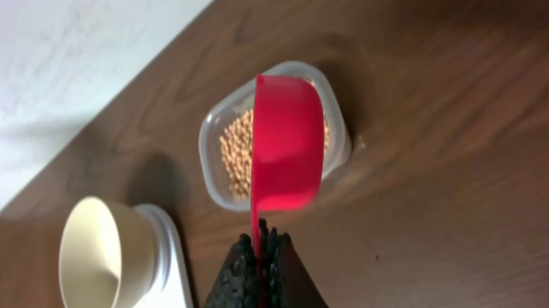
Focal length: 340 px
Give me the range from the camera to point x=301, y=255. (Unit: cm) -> 36.7cm
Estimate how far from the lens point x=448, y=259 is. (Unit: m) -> 0.289m
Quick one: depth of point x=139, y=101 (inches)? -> 23.0in
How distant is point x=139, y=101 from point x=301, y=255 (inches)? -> 15.8in
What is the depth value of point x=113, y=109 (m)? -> 0.634m
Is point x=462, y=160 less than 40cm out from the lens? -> yes
